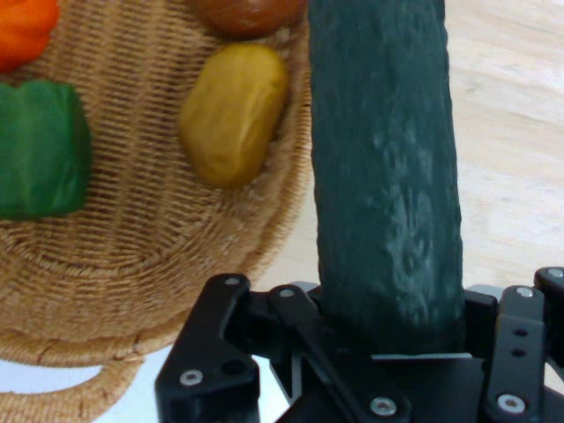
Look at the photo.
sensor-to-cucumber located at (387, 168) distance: 13 centimeters
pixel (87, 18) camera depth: 36 centimeters
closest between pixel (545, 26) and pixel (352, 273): pixel (352, 273)
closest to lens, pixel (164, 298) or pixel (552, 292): pixel (552, 292)
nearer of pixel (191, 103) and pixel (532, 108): pixel (191, 103)
